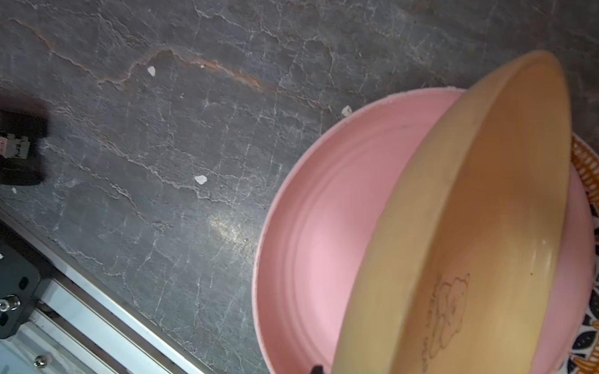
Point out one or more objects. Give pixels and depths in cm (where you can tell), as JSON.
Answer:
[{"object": "pink plate", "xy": [321, 238], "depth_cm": 19.4}, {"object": "tan-yellow plate", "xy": [470, 277]}]

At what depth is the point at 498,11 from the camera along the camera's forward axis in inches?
7.51

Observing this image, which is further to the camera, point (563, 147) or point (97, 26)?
point (97, 26)

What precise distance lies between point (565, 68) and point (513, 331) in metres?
0.161

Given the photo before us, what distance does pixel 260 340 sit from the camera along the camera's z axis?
184 millimetres

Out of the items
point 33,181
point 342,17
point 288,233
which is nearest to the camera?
point 288,233

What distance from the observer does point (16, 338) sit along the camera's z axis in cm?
27.2

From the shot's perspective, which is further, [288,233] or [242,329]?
[242,329]

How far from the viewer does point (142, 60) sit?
24.3cm

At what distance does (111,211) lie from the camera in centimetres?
25.3

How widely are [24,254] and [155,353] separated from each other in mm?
123

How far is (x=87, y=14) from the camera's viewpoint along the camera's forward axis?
0.819ft

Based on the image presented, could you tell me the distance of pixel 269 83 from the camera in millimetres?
224

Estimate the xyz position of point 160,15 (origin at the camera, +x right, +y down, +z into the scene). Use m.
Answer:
(-0.096, -0.112, 0.238)

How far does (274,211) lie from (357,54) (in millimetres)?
115

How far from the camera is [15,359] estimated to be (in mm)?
274

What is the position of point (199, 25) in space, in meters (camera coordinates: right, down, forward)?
(-0.068, -0.105, 0.233)

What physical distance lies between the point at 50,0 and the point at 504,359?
14.66 inches
